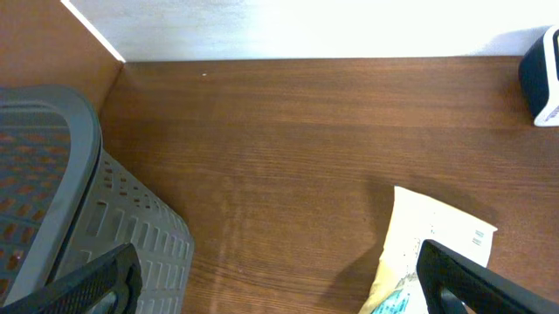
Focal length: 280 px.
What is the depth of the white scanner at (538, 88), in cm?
42.6
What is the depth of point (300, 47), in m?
0.547
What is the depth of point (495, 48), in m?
0.478
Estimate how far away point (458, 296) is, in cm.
7.3
